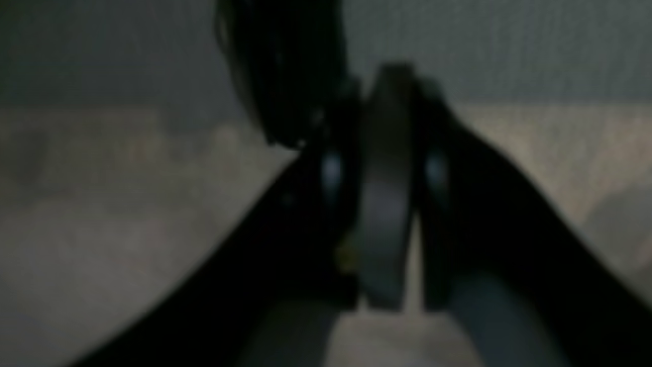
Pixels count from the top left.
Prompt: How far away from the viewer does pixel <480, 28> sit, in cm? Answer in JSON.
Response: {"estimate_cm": 40.7}

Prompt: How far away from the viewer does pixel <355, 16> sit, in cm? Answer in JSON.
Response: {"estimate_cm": 41.3}

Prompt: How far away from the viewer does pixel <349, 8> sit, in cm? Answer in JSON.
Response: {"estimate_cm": 40.8}

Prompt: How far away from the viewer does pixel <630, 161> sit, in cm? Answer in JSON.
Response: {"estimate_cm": 46.8}

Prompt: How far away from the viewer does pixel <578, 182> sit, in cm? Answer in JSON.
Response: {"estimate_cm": 48.8}

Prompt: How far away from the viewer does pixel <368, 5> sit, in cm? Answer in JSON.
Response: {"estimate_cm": 40.6}

